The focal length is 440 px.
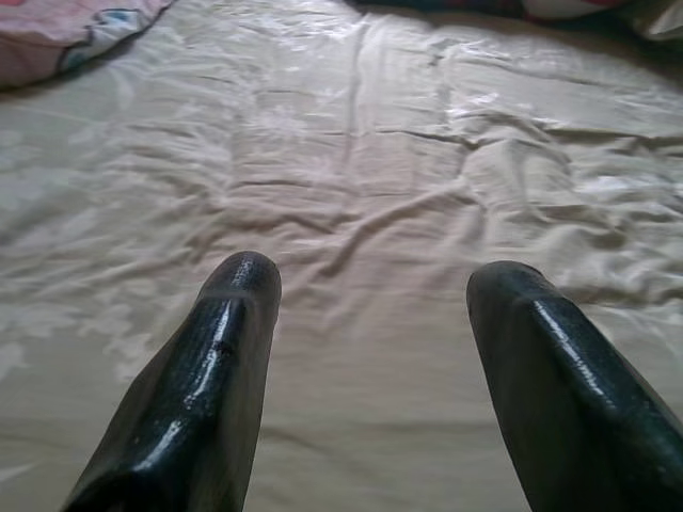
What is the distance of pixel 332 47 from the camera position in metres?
0.735

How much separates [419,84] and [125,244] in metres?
0.506

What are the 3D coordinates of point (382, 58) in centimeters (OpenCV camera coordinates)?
(7.7, -34.0, 72.8)

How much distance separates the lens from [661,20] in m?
0.774

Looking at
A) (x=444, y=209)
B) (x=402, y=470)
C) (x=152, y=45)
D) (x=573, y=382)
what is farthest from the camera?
(x=152, y=45)

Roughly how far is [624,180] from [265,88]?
19.75 inches

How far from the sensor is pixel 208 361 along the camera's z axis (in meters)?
0.061

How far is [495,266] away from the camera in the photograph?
9.6 centimetres

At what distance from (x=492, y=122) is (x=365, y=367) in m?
0.452

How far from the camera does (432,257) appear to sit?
1.341 ft

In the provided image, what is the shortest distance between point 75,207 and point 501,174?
1.525 ft

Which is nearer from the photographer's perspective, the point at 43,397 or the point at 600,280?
the point at 43,397

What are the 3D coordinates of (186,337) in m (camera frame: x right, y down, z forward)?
(-0.023, 0.012, 0.065)

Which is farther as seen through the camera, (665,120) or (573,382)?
(665,120)

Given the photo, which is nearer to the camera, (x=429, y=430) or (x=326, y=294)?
(x=429, y=430)

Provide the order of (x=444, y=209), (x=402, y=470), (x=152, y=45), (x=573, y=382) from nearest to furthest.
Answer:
1. (x=573, y=382)
2. (x=402, y=470)
3. (x=444, y=209)
4. (x=152, y=45)

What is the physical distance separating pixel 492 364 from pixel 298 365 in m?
0.240

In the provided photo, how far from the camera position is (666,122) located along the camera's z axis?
2.235 ft

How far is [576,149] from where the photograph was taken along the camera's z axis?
1.945ft

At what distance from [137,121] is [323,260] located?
0.304 metres

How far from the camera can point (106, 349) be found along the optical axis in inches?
12.06

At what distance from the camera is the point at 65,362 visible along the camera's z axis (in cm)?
29.6

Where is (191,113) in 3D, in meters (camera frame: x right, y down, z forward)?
(-0.183, -0.180, 0.537)
